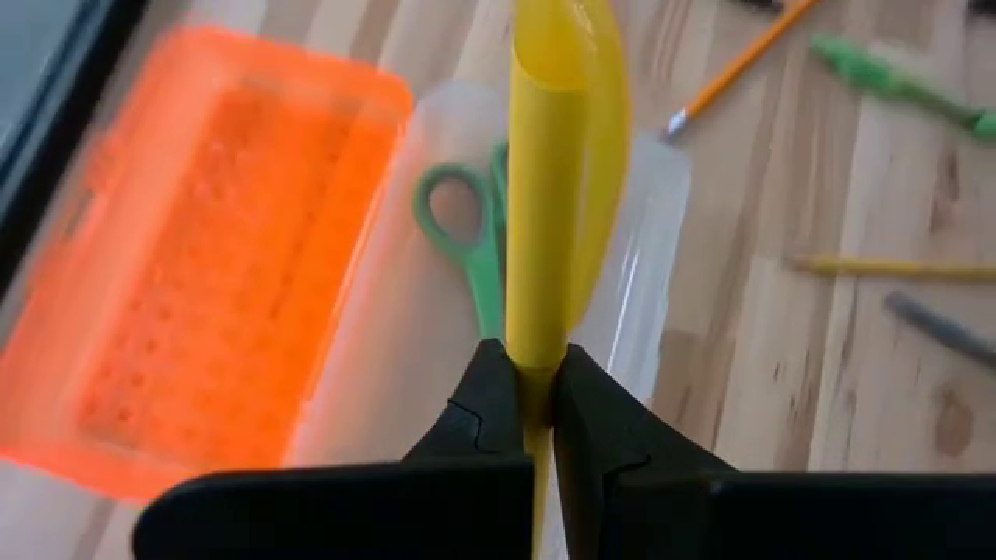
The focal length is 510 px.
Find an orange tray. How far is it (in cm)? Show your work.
Location: (175, 335)
Edges: (113, 495), (278, 43)
Span in the image = sqrt((278 - 113)^2 + (495 - 43)^2) = 481 px
Physical span: about 22.0 cm
Depth = focal length * physical span / span in the image = 510 * 22.0 / 481 = 23.3 cm
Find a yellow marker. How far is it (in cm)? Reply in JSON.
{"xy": [568, 126], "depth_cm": 6.6}
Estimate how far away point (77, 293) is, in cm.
24.0
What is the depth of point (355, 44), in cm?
28.8
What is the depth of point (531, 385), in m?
0.09
